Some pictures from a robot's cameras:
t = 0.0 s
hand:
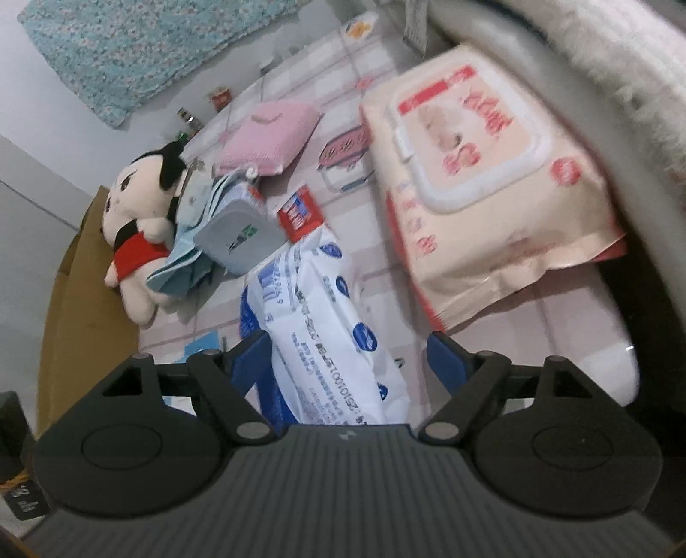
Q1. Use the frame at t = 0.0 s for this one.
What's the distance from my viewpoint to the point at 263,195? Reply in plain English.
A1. Approximately 12.7 in.

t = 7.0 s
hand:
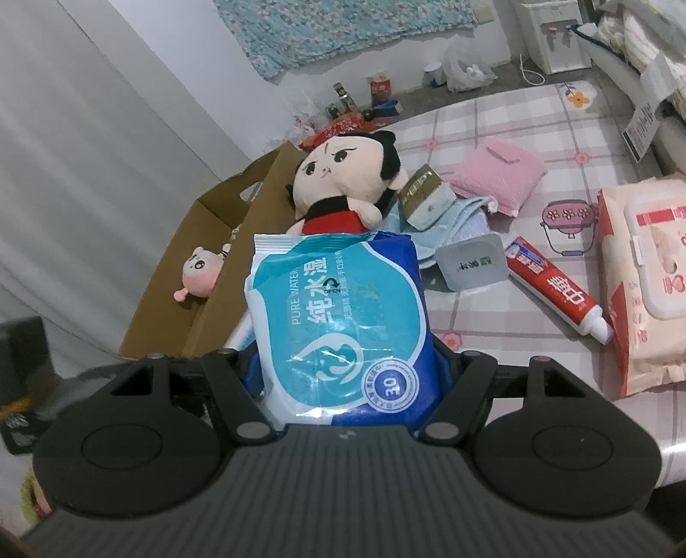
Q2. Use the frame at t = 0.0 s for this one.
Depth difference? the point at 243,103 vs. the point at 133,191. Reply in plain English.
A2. The point at 243,103 is 5.7 in farther back.

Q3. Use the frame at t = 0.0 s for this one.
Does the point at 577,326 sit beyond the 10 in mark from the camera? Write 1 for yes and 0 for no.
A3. 0

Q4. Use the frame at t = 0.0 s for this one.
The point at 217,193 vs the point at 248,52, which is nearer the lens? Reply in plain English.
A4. The point at 217,193 is nearer the lens.

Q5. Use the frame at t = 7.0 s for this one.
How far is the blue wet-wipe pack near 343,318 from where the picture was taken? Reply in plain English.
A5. It's about 4.5 in away.

